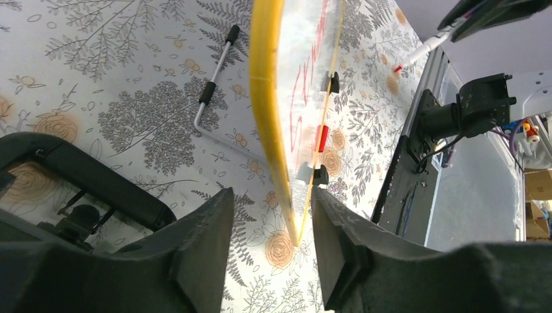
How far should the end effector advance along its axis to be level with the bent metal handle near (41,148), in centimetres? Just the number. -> 4.9
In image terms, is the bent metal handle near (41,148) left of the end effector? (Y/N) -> Y
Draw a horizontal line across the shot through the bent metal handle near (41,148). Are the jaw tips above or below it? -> below
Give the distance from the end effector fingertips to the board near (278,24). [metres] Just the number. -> 0.101
